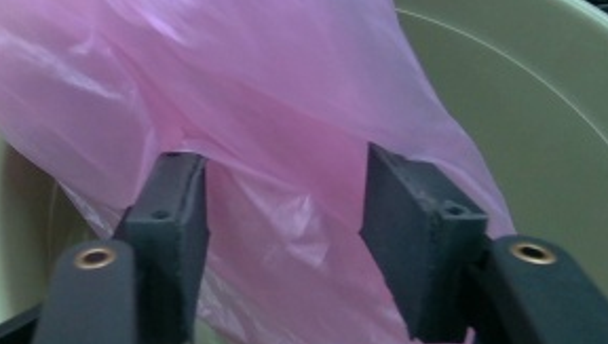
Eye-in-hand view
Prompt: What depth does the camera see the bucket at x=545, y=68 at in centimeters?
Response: 19.1 cm

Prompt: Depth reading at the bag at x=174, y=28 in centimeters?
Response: 8.7 cm

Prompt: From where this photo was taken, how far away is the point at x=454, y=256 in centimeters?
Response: 7.3 cm

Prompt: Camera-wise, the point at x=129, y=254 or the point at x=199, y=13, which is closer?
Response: the point at x=129, y=254

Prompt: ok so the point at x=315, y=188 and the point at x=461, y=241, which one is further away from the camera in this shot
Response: the point at x=315, y=188

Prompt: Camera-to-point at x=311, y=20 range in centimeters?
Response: 8.8 cm

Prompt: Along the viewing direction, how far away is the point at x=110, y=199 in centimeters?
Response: 9.7 cm

